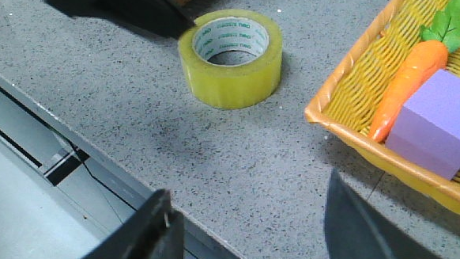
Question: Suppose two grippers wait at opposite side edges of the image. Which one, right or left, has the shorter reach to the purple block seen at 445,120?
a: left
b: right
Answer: b

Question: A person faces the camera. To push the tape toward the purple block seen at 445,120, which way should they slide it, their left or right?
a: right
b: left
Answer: b

